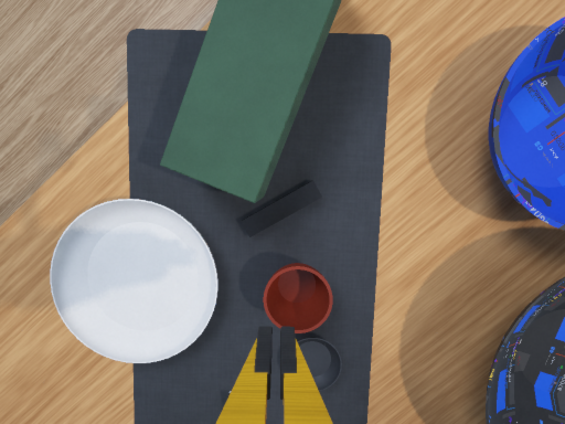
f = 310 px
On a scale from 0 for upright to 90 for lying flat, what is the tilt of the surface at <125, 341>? 62 deg.
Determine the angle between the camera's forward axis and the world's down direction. 6 deg.
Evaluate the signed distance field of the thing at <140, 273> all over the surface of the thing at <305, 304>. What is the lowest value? 4.9 cm.
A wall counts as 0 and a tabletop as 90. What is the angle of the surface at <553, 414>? 51 deg.
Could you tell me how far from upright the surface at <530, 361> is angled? 90 deg.
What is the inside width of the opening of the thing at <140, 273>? 16.1 cm.
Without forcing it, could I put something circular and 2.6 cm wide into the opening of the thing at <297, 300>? Yes.
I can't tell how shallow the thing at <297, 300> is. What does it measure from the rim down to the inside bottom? 4.1 cm.
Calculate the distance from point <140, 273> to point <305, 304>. 17.1 cm.
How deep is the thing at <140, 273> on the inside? 1.9 cm.
